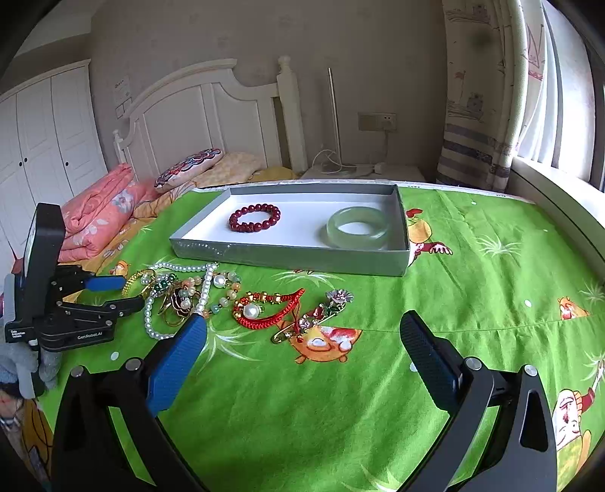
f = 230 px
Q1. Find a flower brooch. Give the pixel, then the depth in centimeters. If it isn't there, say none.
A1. <333, 303>, 19.3 cm

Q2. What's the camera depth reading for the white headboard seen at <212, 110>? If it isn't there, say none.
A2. That's 100.2 cm.

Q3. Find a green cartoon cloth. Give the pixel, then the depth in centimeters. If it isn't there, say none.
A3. <492, 295>, 16.6 cm

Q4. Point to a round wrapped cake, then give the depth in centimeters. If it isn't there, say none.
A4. none

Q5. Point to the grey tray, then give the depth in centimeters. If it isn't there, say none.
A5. <287, 259>, 23.7 cm

